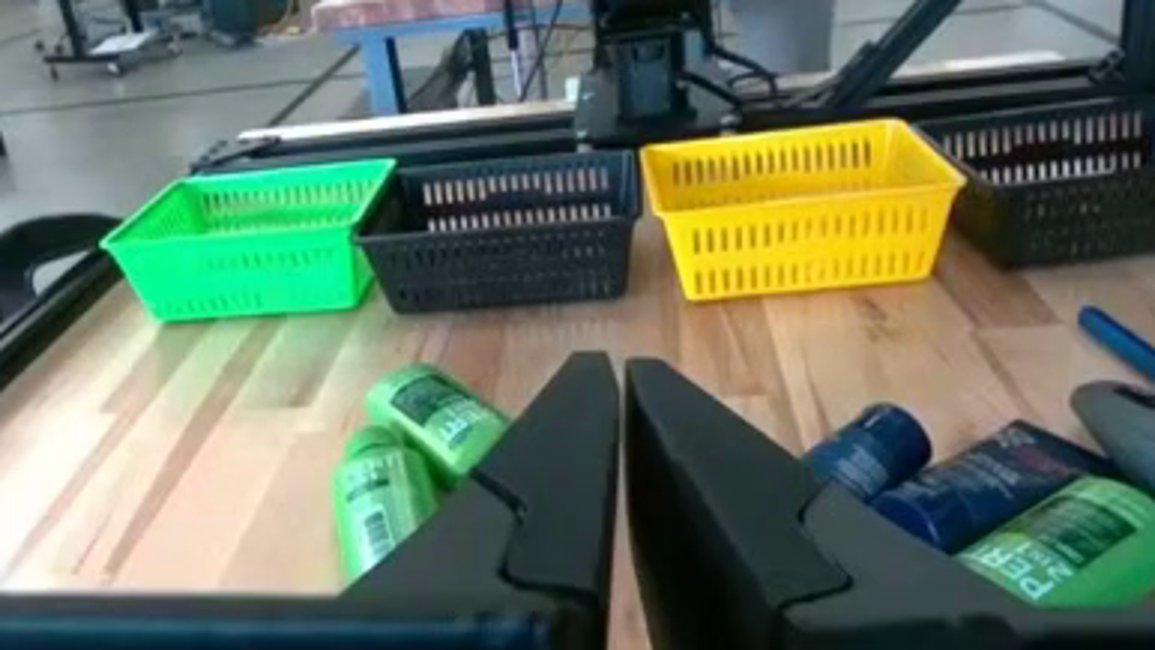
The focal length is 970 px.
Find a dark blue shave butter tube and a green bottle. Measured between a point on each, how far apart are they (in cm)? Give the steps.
Dark blue shave butter tube: pixel (1015, 468), depth ≈ 34.2 cm
Green bottle: pixel (384, 489), depth ≈ 36.1 cm
Gap in the image plane ≈ 22.7 cm
Depth gap = 36.1 - 34.2 = 1.9 cm
Distance = sqrt(gap in the image plane^2 + depth gap^2) = sqrt(22.7^2 + 1.9^2) = 22.8 cm
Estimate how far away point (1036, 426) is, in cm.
38.4
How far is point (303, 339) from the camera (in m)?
0.541
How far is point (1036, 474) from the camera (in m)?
0.340
